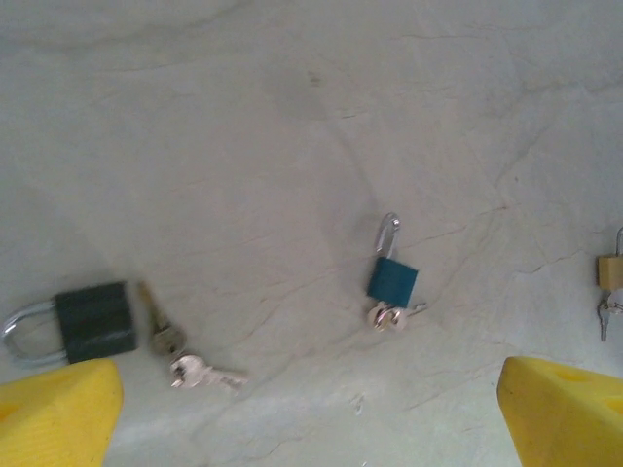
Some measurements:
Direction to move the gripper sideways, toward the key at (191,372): left.
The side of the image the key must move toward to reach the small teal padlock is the right.
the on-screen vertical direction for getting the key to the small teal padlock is up
